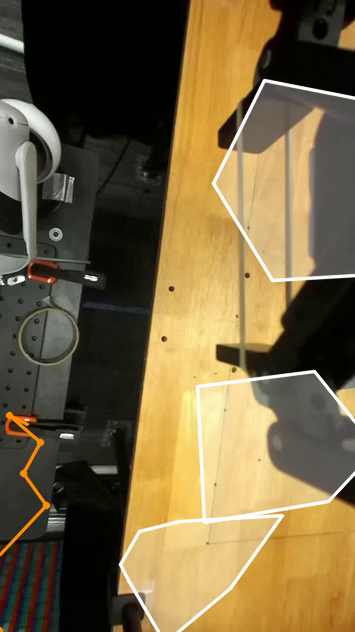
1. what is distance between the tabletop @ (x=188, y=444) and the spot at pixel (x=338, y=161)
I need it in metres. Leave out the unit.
0.564
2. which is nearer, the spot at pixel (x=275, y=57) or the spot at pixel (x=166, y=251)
spot at pixel (x=275, y=57)
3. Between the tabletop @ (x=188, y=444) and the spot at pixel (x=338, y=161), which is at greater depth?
tabletop @ (x=188, y=444)
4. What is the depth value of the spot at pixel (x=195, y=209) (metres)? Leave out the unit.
0.567
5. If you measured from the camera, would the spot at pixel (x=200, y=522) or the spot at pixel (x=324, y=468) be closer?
spot at pixel (x=324, y=468)
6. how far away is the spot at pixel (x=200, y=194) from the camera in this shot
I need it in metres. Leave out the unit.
0.567
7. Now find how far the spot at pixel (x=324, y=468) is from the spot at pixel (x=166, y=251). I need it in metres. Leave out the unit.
0.494
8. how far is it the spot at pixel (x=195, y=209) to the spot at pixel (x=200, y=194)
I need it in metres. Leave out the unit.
0.024
